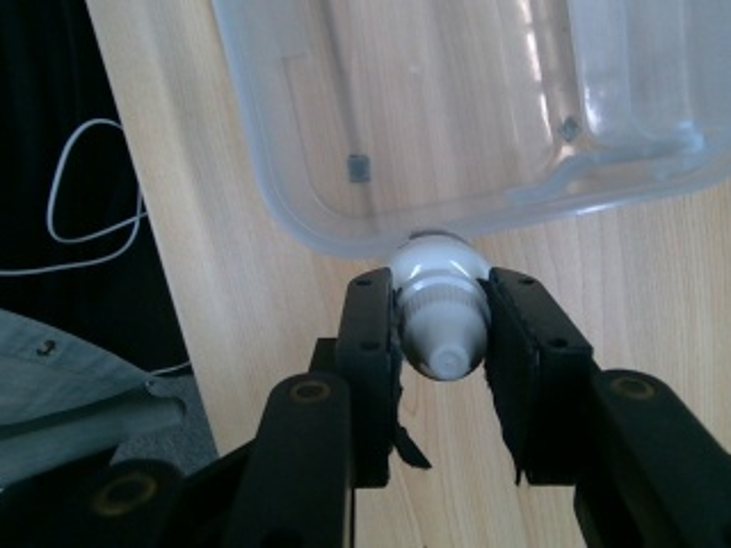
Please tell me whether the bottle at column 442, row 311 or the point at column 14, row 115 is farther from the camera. the point at column 14, row 115
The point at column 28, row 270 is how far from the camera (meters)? 0.288 m
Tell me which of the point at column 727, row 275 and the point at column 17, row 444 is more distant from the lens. the point at column 17, row 444
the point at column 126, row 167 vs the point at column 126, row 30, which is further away the point at column 126, row 167
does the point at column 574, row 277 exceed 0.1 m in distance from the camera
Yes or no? yes
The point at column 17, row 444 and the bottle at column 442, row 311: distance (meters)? 0.411 m
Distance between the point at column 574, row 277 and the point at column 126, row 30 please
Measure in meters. 0.276 m
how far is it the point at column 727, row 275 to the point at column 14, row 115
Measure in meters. 0.410 m
